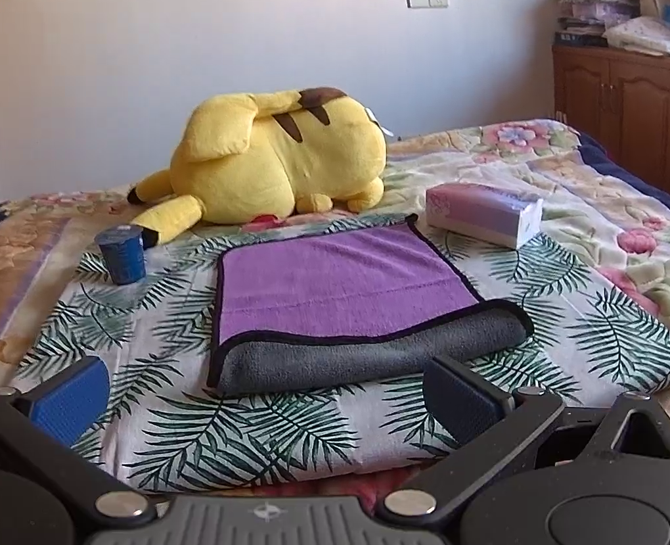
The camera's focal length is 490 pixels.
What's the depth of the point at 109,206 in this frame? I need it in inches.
37 inches
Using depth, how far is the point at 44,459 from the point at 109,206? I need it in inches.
39 inches
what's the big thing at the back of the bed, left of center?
It's a large yellow plush toy with brown stripes.
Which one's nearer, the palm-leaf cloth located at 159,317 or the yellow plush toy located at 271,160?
the palm-leaf cloth
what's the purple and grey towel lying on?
It's lying on a white cloth with green palm leaves.
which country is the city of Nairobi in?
Nairobi is in Kenya.
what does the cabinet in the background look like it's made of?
It looks like it's made of brown wood.
